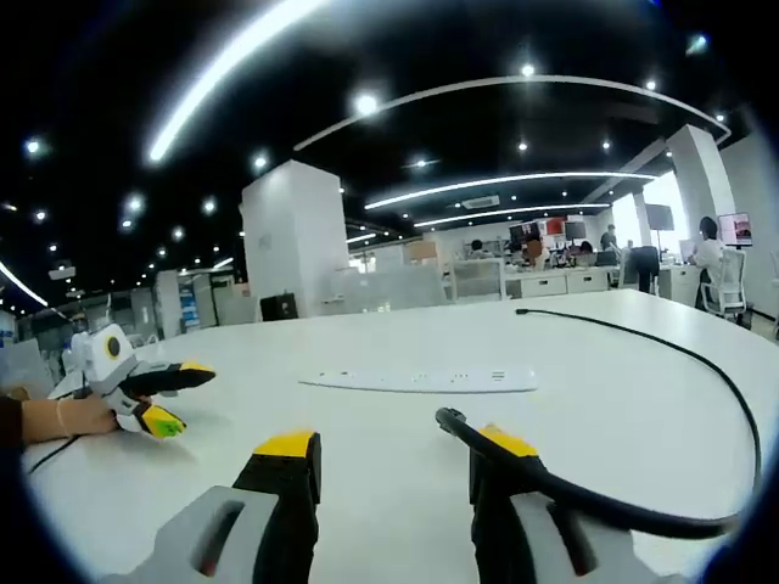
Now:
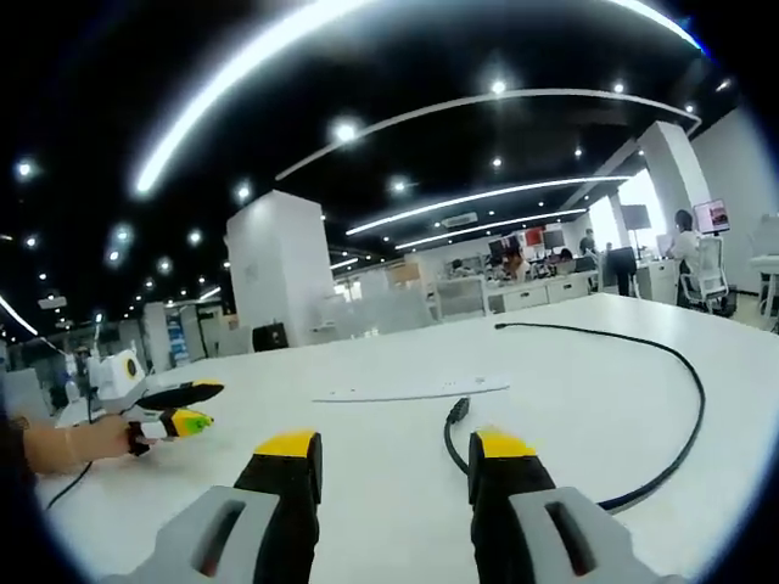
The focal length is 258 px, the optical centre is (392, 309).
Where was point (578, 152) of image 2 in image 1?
[606, 145]
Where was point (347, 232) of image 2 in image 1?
[366, 207]
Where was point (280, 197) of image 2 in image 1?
[298, 168]
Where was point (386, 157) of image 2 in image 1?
[407, 133]
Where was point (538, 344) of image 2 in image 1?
[564, 337]
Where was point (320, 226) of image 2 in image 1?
[338, 199]
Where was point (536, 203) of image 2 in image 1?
[559, 193]
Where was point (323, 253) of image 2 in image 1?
[339, 226]
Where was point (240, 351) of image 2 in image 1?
[246, 320]
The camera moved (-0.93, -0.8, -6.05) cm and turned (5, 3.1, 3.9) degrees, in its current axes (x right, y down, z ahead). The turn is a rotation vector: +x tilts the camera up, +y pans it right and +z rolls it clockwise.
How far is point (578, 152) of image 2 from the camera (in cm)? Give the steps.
Same point in image 1: (606, 145)
Lens distortion: too large to triangulate
Depth ≈ 303.2 cm
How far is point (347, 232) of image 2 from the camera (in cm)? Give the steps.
Same point in image 1: (366, 207)
Lens distortion: small
With the camera's turn undone = (366, 207) rotated by (-5, -3.1, -3.9) degrees = (347, 234)
Shift in y = 234 - 232 = 2 px, too small to triangulate
Depth ≈ 557.5 cm
